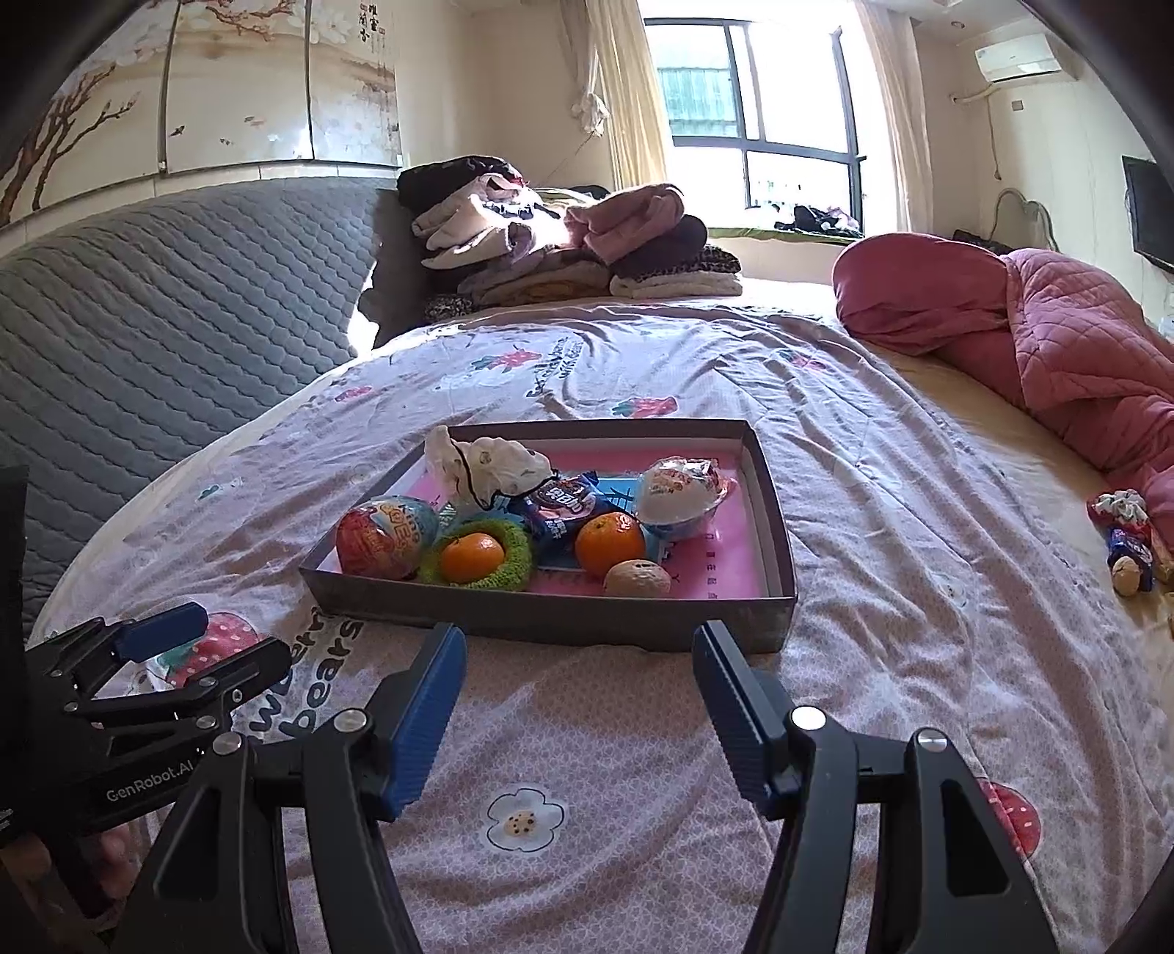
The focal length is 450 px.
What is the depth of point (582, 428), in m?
0.410
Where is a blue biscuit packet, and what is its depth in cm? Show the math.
Position in the image: (556, 511)
Edge pixels: (528, 531), (600, 491)
Span in the image = sqrt((600 - 528)**2 + (531 - 491)**2) = 82 px
True span ~ 5.4 cm
Distance = focal length * true span / span in the image = 450 * 5.4 / 82 = 29.6 cm
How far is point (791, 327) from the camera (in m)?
0.699
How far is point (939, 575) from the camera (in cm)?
21.8
